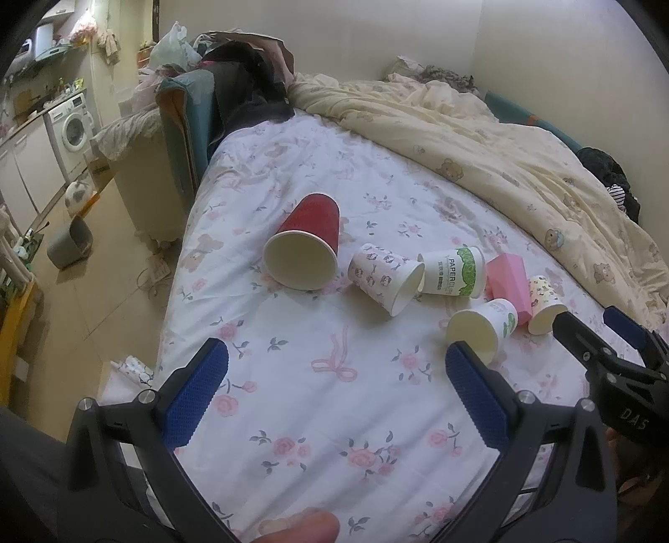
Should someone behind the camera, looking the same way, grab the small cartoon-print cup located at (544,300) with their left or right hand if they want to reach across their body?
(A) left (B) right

A

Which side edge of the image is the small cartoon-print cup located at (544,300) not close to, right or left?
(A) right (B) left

B

